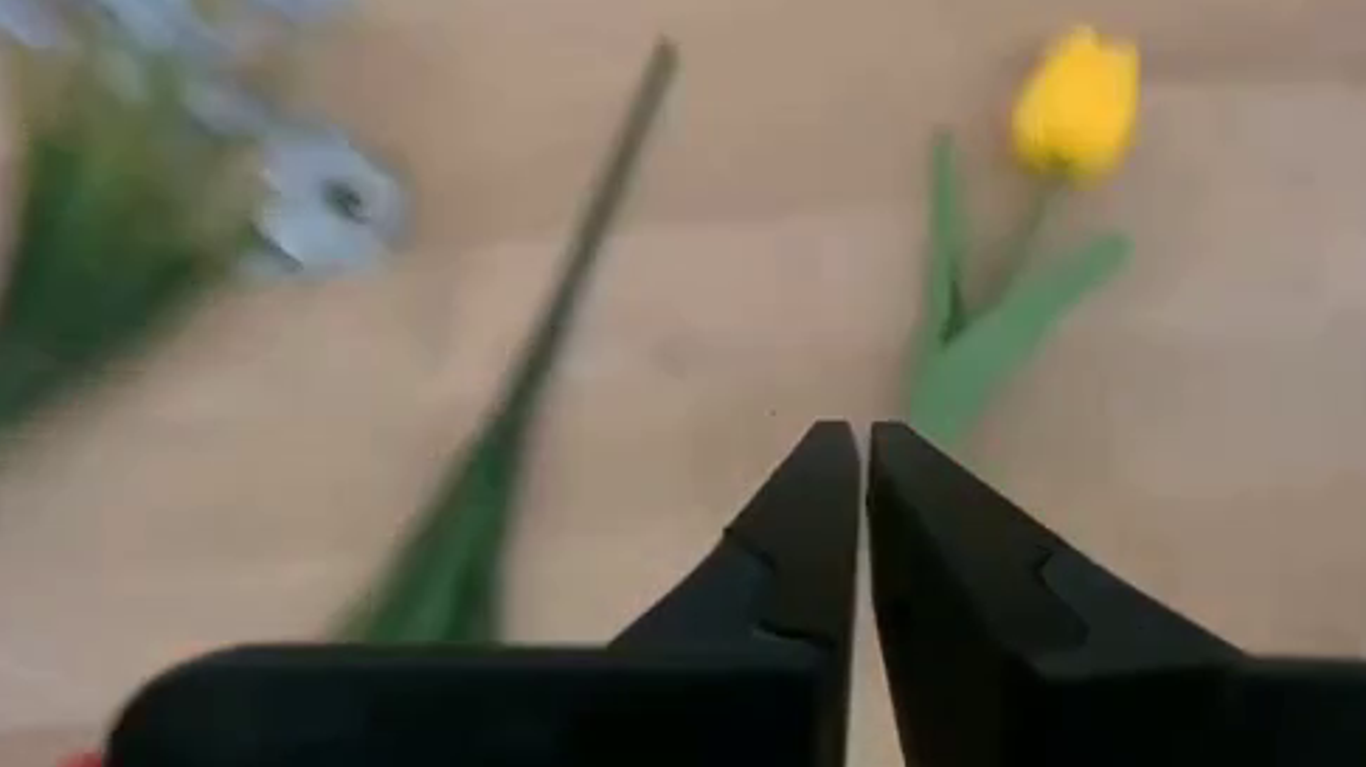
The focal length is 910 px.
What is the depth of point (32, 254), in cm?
28.7
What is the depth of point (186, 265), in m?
0.289
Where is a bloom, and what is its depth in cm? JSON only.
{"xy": [1077, 96], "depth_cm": 26.2}
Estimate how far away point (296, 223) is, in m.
0.291
